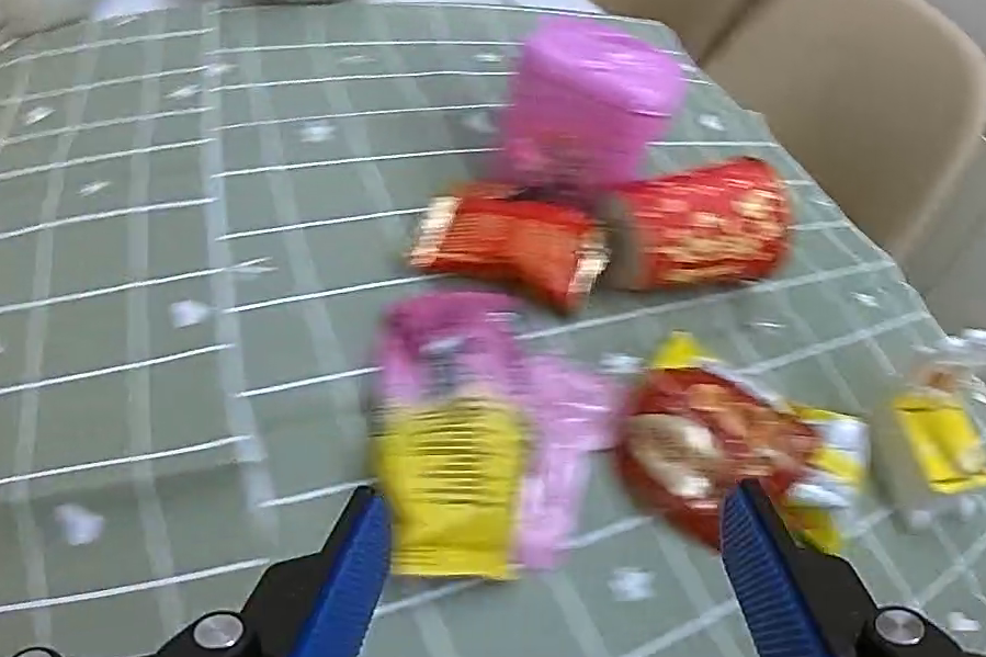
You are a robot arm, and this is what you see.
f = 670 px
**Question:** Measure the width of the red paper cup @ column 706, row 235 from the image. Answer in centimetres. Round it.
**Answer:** 6 centimetres wide.

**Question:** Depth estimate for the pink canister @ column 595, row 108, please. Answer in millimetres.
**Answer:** About 305 millimetres.

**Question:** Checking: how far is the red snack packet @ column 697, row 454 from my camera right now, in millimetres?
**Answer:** 260 millimetres or so.

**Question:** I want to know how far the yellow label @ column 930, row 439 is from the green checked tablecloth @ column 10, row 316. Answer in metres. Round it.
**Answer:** About 0.44 metres.

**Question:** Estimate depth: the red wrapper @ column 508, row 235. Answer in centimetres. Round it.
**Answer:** Maybe 31 centimetres.

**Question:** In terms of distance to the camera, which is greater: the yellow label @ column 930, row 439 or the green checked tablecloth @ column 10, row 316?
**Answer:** That would be the yellow label.

